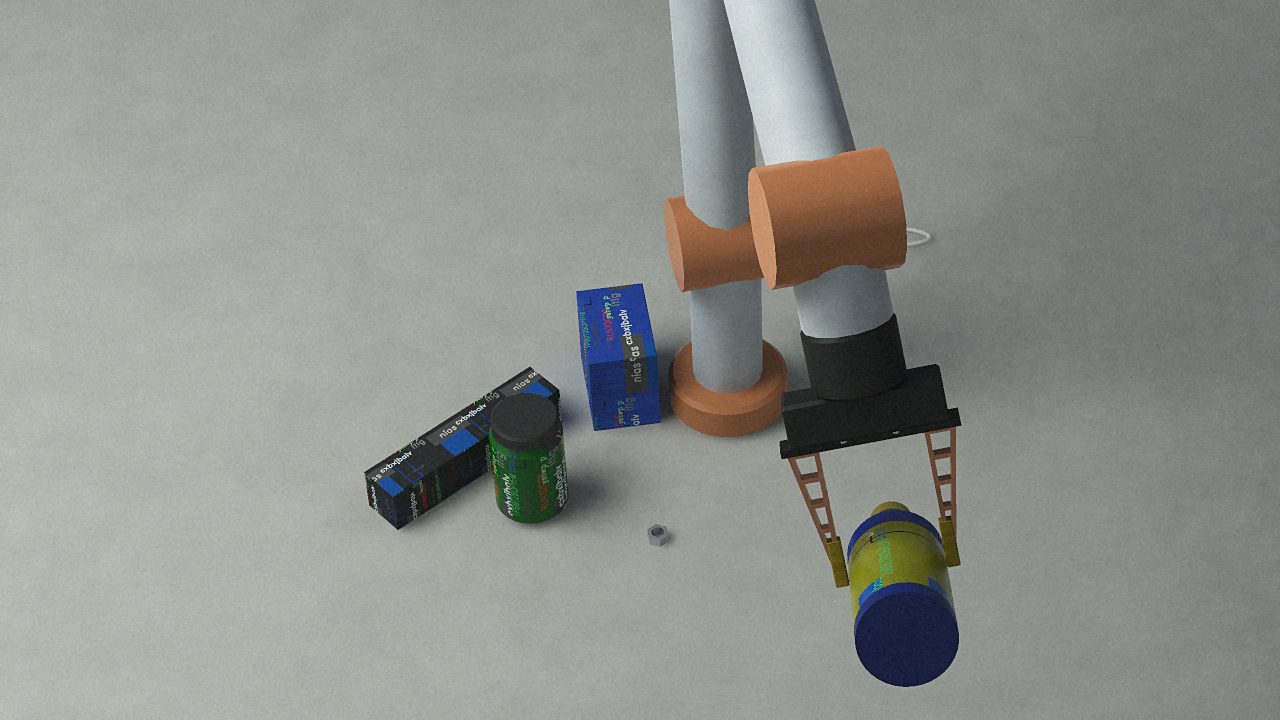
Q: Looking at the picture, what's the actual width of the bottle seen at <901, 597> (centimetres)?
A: 6cm
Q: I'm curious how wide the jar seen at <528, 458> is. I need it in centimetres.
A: 6cm
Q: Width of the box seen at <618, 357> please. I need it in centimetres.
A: 6cm
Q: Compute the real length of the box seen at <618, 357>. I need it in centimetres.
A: 12cm
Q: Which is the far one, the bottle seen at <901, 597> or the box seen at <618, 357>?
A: the box
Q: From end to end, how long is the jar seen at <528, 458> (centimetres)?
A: 11cm
